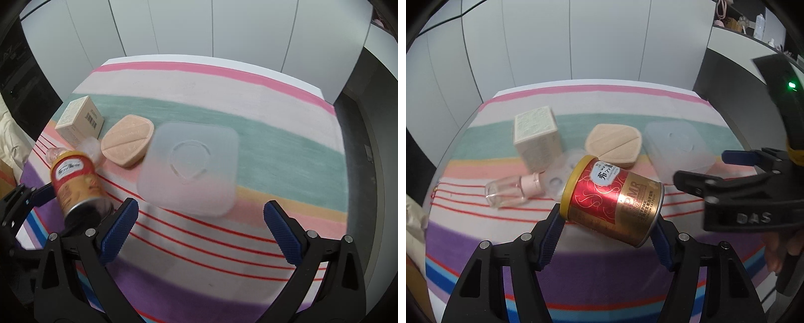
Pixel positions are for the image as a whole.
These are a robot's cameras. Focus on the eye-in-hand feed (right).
By my estimate, the spot at pixel 617,266 is 111 mm from the camera.
By my estimate, the red-and-gold can at 613,199 is 94 mm from the camera.
By my estimate, the spot at pixel 660,82 is 922 mm from the camera.
By my estimate, the spot at pixel 701,195 is 98 mm from the camera.
By my estimate, the spot at pixel 552,186 is 136 mm from the camera.
By my estimate, the spot at pixel 622,50 is 749 mm from the camera.
The Euclidean distance from the spot at pixel 713,85 to the red-and-gold can at 613,199 measures 1943 mm.
